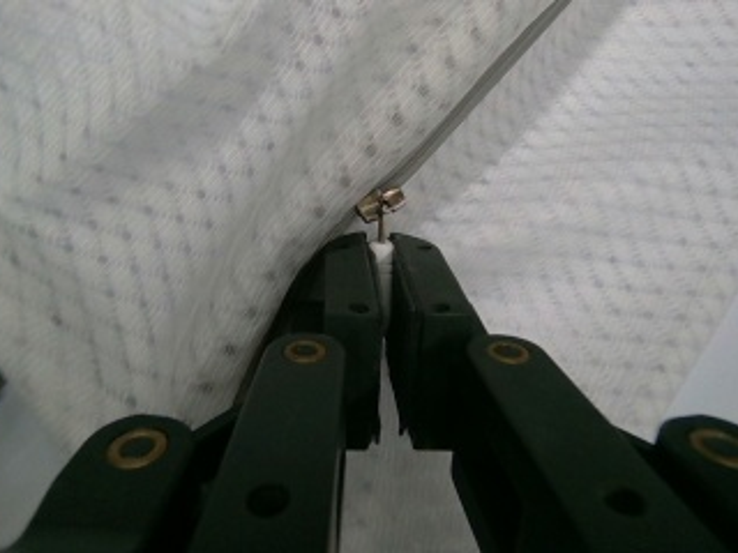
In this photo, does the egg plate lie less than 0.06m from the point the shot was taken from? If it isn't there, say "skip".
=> skip
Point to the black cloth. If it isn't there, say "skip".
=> skip
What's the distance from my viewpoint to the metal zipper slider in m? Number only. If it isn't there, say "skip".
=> 0.105
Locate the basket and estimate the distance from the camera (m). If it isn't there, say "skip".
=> skip
